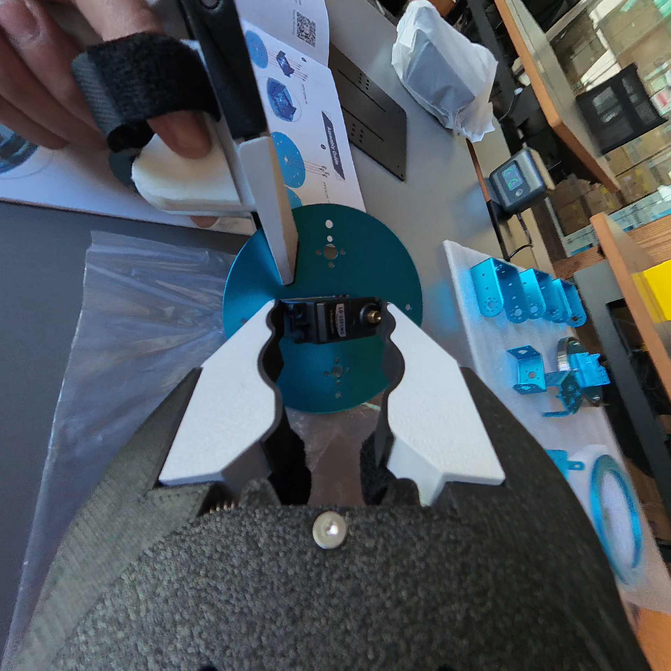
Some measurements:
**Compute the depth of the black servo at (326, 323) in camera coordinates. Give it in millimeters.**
approximately 129 millimeters

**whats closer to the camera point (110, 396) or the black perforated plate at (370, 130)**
point (110, 396)

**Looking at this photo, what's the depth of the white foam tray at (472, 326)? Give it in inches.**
approximately 11 inches

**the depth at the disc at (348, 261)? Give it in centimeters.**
approximately 16 centimeters

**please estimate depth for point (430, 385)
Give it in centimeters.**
approximately 9 centimeters

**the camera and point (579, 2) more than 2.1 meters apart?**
yes

